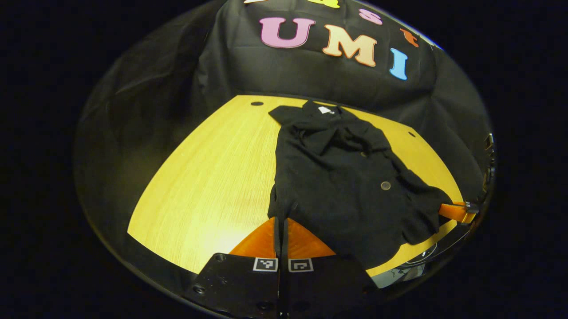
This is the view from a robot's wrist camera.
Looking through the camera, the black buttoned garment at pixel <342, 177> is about 9.3 in away.
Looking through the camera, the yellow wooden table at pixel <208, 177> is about 8.7 in away.
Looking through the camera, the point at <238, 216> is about 6.9 in away.
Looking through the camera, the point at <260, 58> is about 22.6 in away.
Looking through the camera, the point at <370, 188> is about 8.4 in away.
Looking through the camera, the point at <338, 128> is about 12.9 in away.
